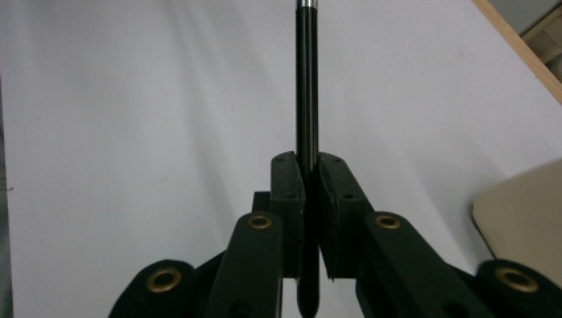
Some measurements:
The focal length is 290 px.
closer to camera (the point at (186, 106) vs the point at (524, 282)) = The point at (524, 282).
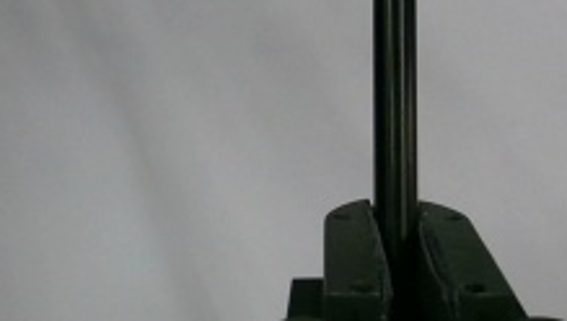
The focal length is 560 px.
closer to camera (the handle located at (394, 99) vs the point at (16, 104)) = The handle located at (394, 99).
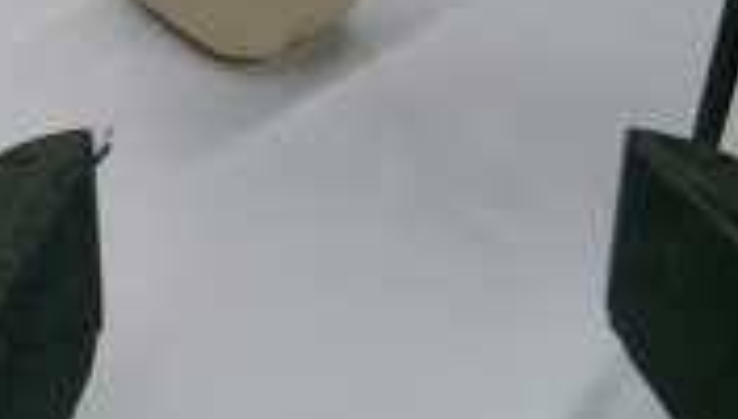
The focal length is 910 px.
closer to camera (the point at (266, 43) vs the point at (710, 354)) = The point at (710, 354).
